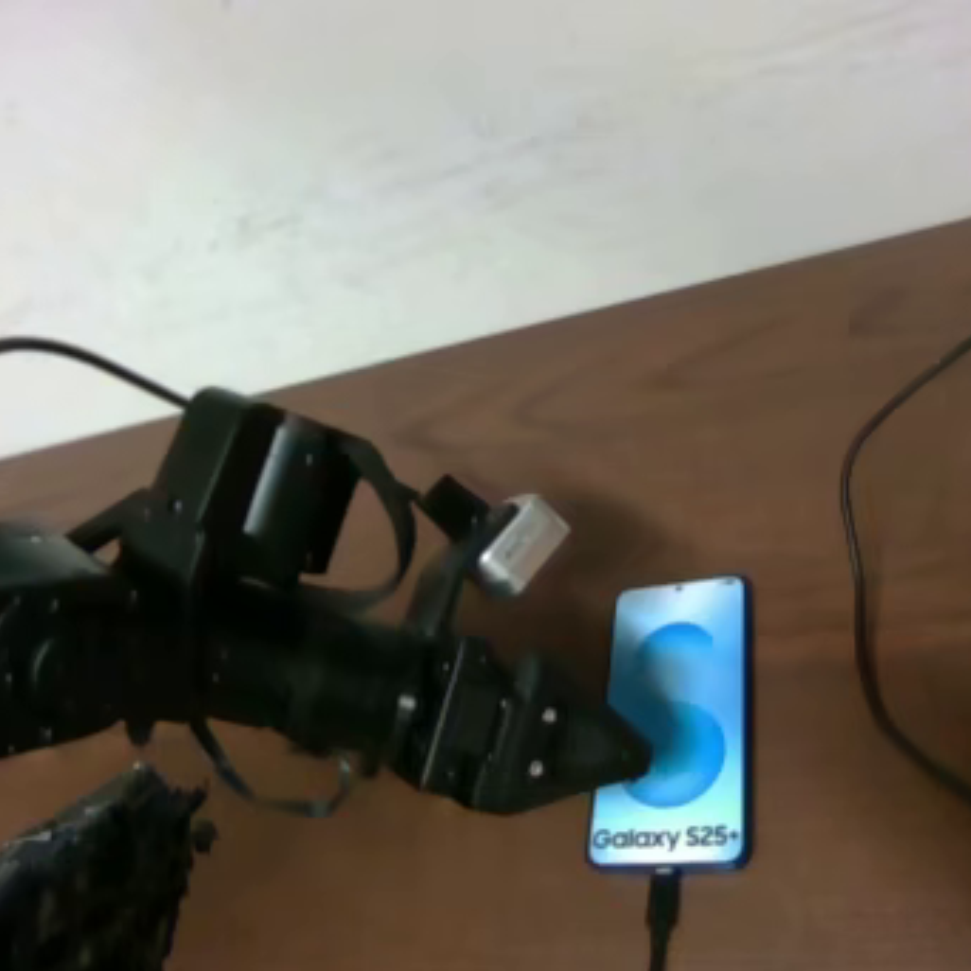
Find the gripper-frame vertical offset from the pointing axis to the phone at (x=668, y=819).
down 0.230 metres
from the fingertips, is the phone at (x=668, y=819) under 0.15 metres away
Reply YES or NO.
NO
